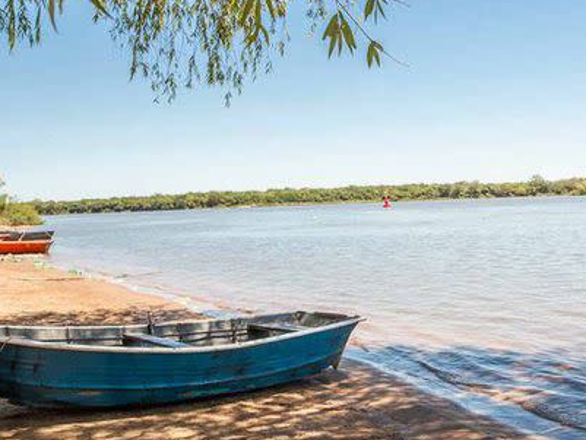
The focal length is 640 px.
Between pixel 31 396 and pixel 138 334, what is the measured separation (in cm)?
151

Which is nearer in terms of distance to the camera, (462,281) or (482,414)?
(482,414)

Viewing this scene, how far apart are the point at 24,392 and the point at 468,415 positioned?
4.72 meters

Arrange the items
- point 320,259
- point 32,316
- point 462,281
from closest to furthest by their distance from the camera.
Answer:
point 32,316, point 462,281, point 320,259

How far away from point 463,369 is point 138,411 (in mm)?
4776

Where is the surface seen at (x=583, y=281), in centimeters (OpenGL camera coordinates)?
(860, -182, -1797)

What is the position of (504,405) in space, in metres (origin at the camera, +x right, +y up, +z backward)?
(2.61, -2.29, -7.56)

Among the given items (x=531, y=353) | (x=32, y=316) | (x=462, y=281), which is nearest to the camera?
(x=531, y=353)

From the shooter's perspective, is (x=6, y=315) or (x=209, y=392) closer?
(x=209, y=392)

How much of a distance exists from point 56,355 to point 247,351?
80.4 inches

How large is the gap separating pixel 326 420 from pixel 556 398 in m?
3.11

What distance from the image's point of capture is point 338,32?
3.25 meters

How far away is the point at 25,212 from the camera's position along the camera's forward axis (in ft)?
211

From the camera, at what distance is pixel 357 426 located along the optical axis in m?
6.69

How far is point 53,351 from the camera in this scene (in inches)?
265

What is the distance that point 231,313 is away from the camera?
15.8 meters

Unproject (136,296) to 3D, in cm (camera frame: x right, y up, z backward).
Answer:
(-425, -213, -1857)

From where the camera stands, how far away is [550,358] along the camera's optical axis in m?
9.81

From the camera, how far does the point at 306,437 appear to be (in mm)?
6314

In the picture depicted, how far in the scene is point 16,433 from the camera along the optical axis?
262 inches

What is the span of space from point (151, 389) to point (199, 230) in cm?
5769

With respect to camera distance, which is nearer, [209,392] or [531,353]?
[209,392]

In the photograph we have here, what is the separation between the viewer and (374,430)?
21.4 feet
